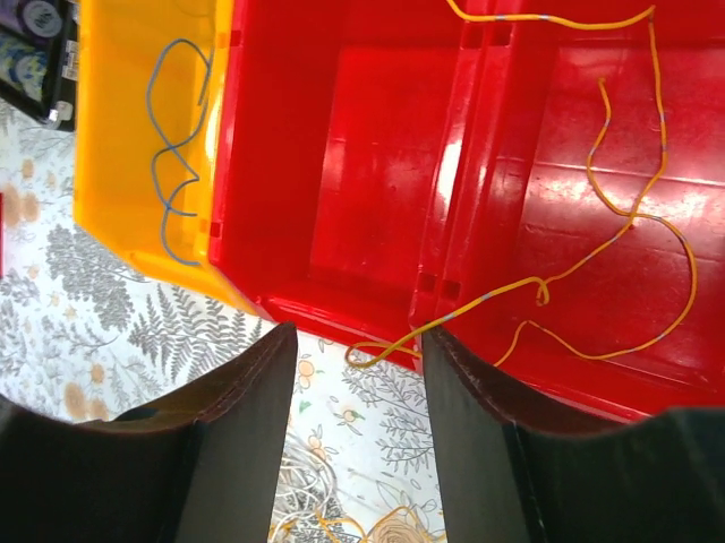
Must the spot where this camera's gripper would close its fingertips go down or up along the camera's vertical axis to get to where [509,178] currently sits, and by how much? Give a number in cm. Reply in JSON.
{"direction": "up", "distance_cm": 5.9}

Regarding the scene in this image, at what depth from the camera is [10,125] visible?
0.453 meters

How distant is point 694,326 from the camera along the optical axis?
0.193m

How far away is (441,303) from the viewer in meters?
0.168

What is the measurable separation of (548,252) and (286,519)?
257 mm

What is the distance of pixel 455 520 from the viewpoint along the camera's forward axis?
0.319 feet

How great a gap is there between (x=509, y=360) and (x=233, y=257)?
144 millimetres

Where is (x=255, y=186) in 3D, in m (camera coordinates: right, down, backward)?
(-0.056, -0.047, -0.232)

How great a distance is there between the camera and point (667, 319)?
0.198 m

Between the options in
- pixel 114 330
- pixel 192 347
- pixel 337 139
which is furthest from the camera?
pixel 114 330

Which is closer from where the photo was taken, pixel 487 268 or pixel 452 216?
pixel 452 216

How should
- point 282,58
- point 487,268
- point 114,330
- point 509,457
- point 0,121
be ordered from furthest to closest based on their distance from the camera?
point 0,121, point 114,330, point 282,58, point 487,268, point 509,457

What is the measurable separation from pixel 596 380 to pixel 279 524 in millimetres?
253

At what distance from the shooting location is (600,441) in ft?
0.139

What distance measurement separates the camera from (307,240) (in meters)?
0.278

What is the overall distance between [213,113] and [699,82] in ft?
0.711

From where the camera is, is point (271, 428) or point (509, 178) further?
point (509, 178)

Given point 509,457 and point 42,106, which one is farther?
point 42,106

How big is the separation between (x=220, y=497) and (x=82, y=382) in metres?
0.448

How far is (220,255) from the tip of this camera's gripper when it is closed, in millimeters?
106

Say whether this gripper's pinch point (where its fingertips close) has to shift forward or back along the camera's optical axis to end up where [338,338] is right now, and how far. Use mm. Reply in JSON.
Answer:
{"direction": "forward", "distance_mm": 89}

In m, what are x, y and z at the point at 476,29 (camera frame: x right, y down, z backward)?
(0.039, -0.085, -0.153)

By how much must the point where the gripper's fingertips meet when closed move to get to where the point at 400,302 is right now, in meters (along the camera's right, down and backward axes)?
(0.023, -0.004, -0.108)

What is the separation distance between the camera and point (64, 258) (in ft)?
1.408

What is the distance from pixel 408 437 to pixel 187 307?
0.199 metres

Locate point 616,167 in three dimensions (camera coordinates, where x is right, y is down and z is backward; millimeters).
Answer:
(116, -50, -201)

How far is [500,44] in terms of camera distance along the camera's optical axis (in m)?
0.149
